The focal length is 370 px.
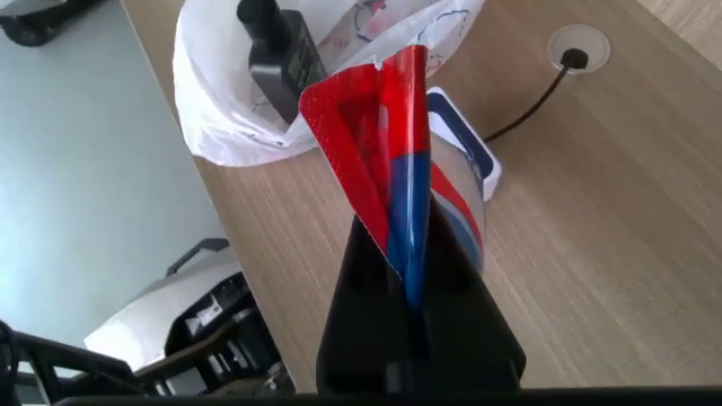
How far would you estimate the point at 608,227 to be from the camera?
319 mm

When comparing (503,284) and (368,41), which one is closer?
(503,284)

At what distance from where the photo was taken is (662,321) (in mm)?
292

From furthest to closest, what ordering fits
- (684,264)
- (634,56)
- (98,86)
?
(98,86) → (634,56) → (684,264)

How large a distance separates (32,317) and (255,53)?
136.4cm

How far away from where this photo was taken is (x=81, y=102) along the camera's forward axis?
1387mm

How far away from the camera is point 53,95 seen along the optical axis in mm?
1414

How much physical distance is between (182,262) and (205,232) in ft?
0.365

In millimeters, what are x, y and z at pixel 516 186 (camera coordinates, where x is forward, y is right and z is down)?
(341, 146, -12)

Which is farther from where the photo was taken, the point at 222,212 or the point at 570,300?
the point at 222,212

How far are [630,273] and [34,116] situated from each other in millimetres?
1868

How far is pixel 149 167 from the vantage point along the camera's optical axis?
1.266 m

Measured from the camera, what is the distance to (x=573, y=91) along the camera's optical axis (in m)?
0.360

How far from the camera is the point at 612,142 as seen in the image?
1.116 feet

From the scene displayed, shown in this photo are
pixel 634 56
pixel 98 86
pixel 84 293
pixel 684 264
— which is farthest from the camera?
pixel 98 86

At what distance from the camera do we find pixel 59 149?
1337 mm

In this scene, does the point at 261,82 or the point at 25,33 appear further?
the point at 25,33

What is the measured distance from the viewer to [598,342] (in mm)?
294

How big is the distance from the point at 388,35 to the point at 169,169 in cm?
114.7

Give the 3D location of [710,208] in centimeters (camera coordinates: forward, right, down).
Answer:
(31.2, 30.1, 0.7)

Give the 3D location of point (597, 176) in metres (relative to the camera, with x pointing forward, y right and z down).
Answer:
(0.333, 0.217, -0.021)

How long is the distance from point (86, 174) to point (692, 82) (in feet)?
5.218

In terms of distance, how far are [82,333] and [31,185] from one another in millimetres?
593
